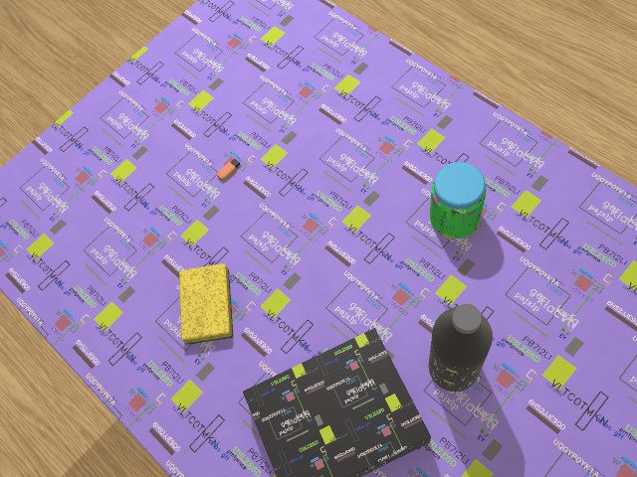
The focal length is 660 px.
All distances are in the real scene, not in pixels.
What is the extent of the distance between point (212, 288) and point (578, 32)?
177.9 centimetres

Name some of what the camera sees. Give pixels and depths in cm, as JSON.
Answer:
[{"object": "jar", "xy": [457, 200], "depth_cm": 89.1}, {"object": "sponge", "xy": [205, 304], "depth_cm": 96.0}, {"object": "bottle", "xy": [459, 347], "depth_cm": 73.7}, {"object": "box", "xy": [337, 412], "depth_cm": 84.2}]

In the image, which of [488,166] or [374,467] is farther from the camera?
[488,166]

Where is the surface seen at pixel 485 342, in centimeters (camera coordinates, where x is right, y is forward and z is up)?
(18.9, 74.5, -11.8)

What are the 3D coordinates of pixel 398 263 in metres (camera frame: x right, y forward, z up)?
(0.119, 0.978, -0.038)

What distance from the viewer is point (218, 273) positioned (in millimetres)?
979

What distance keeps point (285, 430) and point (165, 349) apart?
236 mm

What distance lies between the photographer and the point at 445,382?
33.63 inches

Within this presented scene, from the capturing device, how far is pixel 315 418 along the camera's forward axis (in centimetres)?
84.3

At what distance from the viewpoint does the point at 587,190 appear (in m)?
0.991

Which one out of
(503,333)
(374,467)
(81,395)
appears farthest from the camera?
(81,395)

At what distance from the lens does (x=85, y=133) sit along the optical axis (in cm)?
115.3

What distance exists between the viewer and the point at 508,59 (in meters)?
2.190

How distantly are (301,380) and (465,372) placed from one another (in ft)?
0.706

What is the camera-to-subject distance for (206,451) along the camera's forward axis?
896mm

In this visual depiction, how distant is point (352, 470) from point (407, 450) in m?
0.076

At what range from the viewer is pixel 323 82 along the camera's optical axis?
113.7cm

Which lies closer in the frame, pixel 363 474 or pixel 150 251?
pixel 363 474
